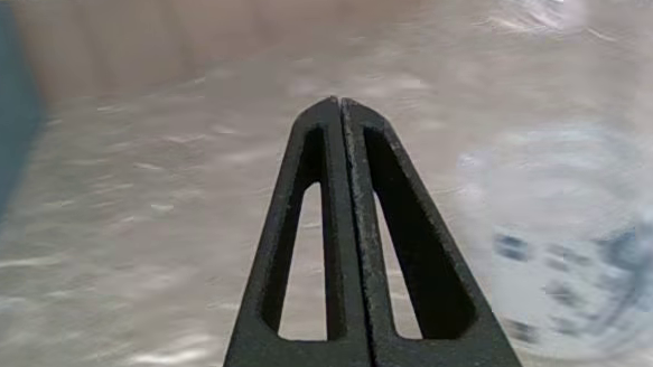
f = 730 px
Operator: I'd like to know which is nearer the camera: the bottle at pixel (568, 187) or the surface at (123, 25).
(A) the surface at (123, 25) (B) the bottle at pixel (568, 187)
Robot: (B)
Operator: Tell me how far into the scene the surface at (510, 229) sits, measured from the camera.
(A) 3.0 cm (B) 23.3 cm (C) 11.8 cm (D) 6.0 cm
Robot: (B)
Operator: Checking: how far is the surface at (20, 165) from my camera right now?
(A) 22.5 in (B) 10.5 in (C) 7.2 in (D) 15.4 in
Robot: (A)
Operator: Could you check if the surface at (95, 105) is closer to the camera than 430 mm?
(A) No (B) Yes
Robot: (A)
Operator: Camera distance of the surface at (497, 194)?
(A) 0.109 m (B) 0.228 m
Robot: (B)
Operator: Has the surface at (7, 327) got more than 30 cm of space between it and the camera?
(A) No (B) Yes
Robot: (B)
